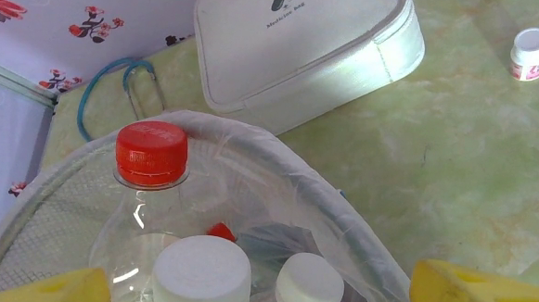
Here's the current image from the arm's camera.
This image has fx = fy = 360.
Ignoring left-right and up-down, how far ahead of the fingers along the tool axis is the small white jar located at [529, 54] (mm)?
Roughly 251 mm.
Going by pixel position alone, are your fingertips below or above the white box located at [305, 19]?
Below.
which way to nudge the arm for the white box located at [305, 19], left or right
Right.
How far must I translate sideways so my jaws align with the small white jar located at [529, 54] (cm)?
Right by 24 cm.
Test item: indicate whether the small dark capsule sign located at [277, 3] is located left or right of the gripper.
Right.
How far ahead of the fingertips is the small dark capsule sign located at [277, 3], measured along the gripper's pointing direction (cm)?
Roughly 40 cm.
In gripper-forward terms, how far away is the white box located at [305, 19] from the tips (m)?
Roughly 0.36 m.
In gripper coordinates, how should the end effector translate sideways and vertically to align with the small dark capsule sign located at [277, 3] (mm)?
Right by 29 mm / up by 40 mm.
